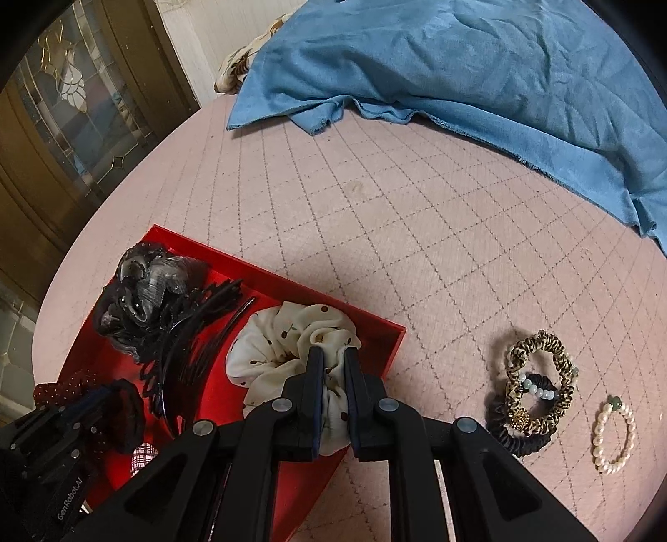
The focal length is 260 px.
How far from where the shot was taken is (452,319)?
0.501ft

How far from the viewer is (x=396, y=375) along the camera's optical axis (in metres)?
0.142

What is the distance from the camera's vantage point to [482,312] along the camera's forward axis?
0.495 ft

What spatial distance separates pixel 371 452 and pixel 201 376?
0.412 ft

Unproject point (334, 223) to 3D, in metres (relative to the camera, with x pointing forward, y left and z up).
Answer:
(0.210, -0.004, 0.054)

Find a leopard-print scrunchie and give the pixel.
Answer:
[542, 375]

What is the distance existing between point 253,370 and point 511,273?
0.628 ft

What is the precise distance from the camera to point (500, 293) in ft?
0.508

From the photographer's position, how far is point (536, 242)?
6.65 inches

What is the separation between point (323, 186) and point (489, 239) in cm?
16.2

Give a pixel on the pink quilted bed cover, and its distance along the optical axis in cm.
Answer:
[417,216], 20.1 cm

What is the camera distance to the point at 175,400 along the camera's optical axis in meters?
0.119

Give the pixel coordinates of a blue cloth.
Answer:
(459, 62)

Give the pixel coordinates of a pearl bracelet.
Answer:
[613, 433]

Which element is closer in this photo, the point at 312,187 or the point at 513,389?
the point at 513,389

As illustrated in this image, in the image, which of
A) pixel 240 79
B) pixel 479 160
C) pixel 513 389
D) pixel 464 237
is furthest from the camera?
pixel 240 79

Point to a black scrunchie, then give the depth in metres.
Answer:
(522,445), 0.098 metres

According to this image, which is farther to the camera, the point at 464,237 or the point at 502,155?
the point at 502,155

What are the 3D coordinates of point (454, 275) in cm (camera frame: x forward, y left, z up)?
(16.8, -8.9, 0.9)

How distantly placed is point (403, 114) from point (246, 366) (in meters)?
0.376

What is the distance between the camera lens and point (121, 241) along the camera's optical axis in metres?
0.266

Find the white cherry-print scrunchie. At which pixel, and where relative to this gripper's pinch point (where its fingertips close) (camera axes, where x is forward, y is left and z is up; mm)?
[284,345], offset (4, 25, 5)

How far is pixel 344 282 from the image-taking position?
0.589 ft
